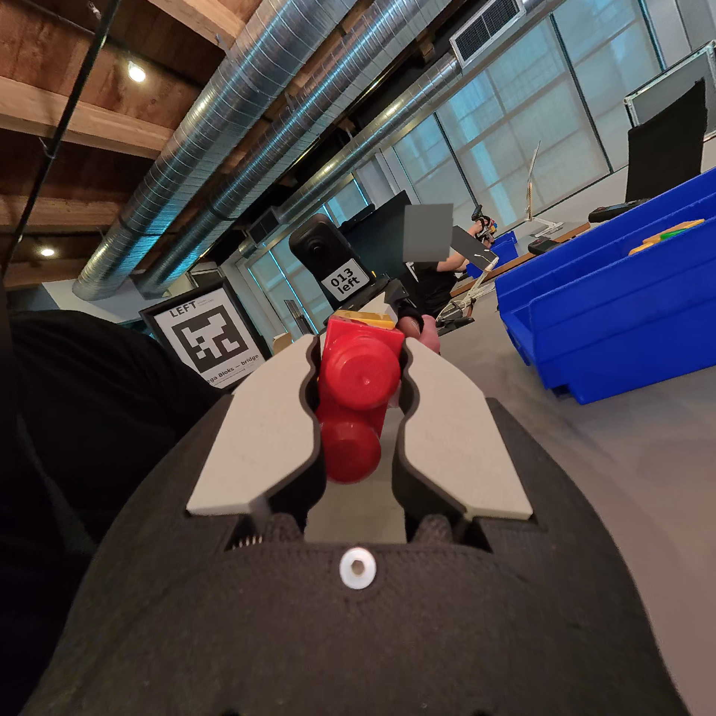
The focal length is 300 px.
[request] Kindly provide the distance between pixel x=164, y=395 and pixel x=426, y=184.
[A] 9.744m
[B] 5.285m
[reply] [B] 5.285m
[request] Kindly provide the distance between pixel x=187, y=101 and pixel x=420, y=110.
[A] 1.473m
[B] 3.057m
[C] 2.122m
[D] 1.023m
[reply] [B] 3.057m
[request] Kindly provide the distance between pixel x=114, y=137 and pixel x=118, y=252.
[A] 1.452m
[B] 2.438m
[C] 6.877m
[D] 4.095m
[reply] [A] 1.452m
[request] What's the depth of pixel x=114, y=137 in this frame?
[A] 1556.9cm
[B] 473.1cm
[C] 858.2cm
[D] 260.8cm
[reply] [D] 260.8cm
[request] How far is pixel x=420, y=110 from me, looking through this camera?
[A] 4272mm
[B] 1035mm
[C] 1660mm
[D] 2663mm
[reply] [A] 4272mm
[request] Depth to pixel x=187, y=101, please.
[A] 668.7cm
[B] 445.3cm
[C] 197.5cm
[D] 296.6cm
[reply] [D] 296.6cm
